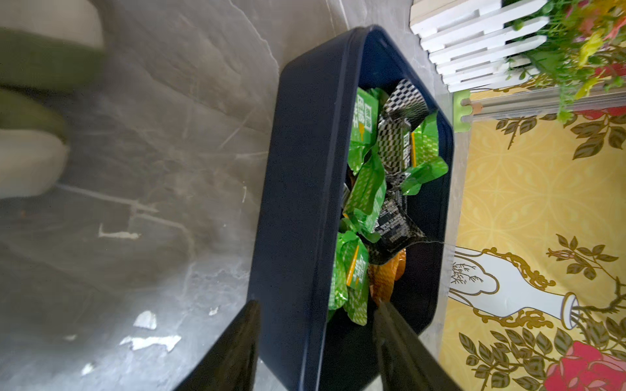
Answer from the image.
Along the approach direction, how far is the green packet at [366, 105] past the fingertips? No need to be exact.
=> I'd say 0.10 m.
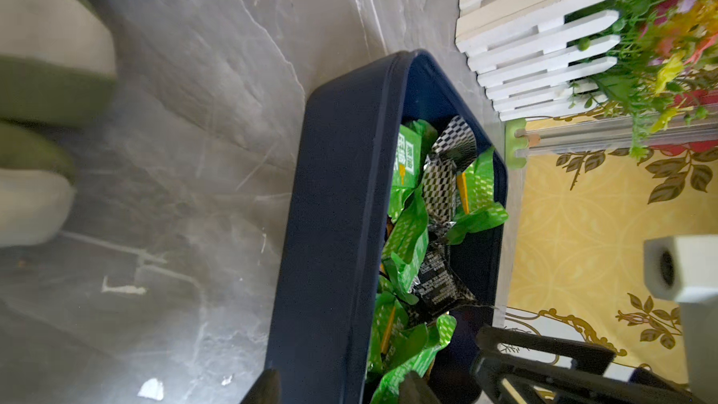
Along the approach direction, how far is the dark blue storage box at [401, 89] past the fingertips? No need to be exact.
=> I'd say 0.06 m.
